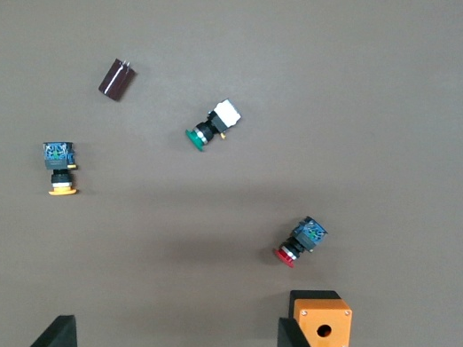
- Along the approach direction, how far is the small maroon block past the fingertips? Give it in inches. Digits only.
= 13.5
- What lateral offset separates the small maroon block from the gripper's fingertips? Give it in inches.
= 4.0 left
- Which direction along the image's vertical axis must the gripper shift to point at the small maroon block?
= up
